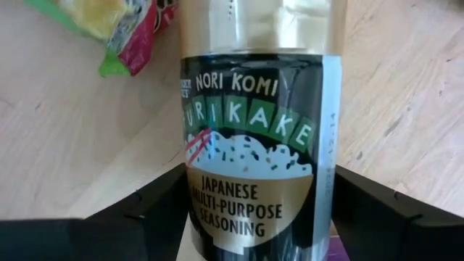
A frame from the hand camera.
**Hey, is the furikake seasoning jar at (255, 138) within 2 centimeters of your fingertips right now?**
no

